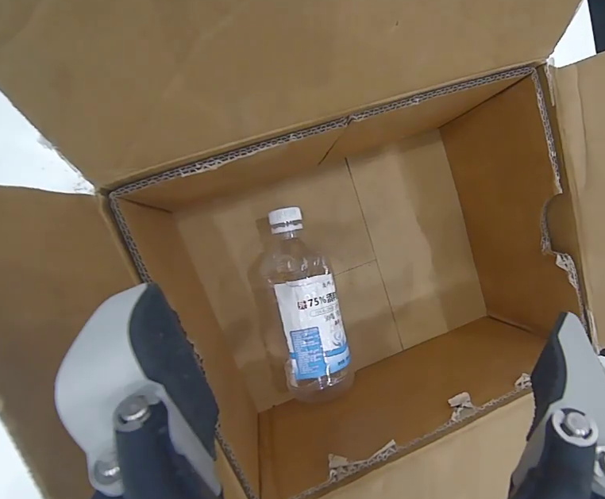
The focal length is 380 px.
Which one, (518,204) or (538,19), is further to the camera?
(518,204)

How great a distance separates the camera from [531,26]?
8.94 inches

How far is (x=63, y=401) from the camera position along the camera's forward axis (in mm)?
90

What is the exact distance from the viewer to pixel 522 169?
0.30 metres

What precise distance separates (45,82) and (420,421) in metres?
0.30

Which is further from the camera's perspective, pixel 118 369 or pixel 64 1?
pixel 64 1

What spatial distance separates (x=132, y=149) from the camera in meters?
0.22

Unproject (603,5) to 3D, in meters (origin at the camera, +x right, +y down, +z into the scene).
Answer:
(0.846, -0.710, 0.994)

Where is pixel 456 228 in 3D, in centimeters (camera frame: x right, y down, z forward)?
(17.4, -2.6, 41.8)

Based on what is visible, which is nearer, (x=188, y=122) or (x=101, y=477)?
(x=101, y=477)

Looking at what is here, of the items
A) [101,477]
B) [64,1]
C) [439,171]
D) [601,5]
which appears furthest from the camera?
[601,5]

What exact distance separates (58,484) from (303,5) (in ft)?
0.69

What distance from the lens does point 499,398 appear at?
0.877 feet

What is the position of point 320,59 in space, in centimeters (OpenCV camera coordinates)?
(1.0, -9.7, 20.6)

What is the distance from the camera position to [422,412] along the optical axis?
28.9 centimetres

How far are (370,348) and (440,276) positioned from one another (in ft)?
0.38

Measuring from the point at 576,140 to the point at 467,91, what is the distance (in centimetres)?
9.0

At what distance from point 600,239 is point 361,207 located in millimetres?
225

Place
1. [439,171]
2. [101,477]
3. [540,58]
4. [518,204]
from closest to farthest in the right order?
[101,477] → [540,58] → [518,204] → [439,171]

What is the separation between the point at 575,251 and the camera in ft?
0.89

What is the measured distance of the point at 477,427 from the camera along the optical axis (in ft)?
0.84

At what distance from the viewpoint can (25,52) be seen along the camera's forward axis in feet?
0.52

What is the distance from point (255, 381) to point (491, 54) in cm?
35.1
